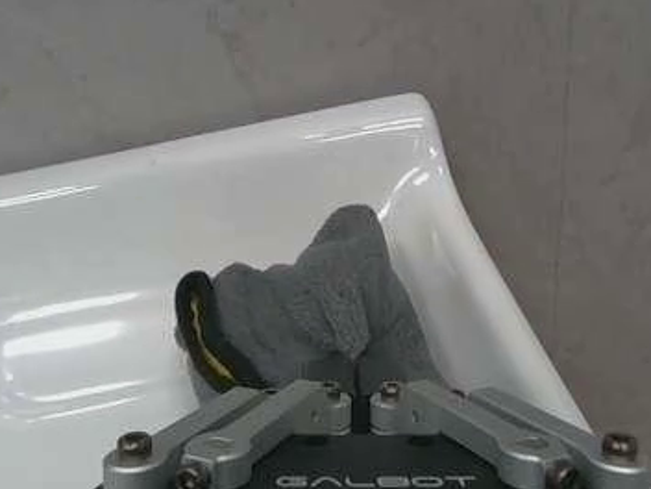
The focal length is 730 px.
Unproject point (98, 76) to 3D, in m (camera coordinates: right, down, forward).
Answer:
(-0.098, -0.072, 0.307)

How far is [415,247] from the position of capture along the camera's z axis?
0.298m

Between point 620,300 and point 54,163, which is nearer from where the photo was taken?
point 54,163

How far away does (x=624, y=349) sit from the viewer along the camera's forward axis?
47.7 centimetres

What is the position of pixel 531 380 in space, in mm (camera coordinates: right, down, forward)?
(65, 43, 230)

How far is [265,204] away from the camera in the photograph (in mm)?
316

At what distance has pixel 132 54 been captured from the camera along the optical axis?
0.996 ft

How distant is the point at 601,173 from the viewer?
390 millimetres

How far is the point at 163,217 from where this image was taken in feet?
1.033

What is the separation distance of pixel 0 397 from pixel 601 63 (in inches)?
12.39

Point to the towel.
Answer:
(300, 302)

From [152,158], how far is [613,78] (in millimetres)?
227

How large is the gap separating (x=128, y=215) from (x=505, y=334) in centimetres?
16.7

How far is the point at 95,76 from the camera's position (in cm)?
30.7

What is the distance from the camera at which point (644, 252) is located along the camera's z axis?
0.430m

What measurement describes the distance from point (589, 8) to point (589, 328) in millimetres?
211

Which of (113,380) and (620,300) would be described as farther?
(620,300)

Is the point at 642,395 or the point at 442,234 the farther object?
the point at 642,395
